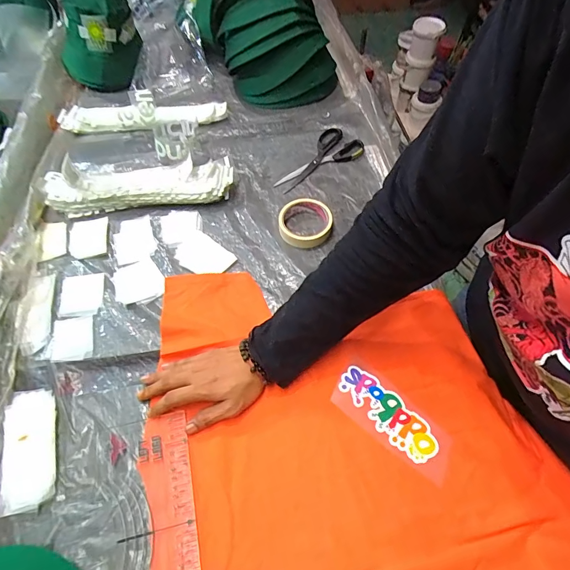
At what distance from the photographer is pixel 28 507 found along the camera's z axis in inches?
17.62

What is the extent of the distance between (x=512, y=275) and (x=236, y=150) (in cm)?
60.1

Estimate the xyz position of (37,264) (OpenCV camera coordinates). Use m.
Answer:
(-0.422, -0.035, 0.635)

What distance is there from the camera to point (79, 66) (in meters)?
0.901

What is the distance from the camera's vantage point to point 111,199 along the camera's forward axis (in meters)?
0.687

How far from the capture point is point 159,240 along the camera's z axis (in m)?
0.662

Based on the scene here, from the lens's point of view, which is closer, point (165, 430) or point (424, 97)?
point (165, 430)

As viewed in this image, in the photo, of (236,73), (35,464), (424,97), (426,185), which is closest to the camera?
(426,185)

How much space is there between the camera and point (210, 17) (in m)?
0.872

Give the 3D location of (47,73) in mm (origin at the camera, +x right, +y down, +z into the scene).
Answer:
(-553, -494, 869)

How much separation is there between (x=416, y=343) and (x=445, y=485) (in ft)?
0.591

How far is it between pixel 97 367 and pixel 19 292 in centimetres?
18.2

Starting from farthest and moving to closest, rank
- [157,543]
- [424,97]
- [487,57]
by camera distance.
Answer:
[424,97] > [157,543] > [487,57]

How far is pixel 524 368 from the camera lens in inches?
13.68

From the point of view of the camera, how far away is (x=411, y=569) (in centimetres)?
40.7

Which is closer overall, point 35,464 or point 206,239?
point 35,464

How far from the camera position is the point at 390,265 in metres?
0.412

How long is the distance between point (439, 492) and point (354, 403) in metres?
0.139

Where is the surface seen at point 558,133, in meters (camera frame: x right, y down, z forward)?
(0.169, -0.094, 0.231)

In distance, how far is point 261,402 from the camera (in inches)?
19.64

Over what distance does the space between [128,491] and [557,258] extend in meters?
0.508

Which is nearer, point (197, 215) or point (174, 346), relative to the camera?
point (174, 346)

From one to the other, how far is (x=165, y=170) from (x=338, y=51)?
0.484 metres
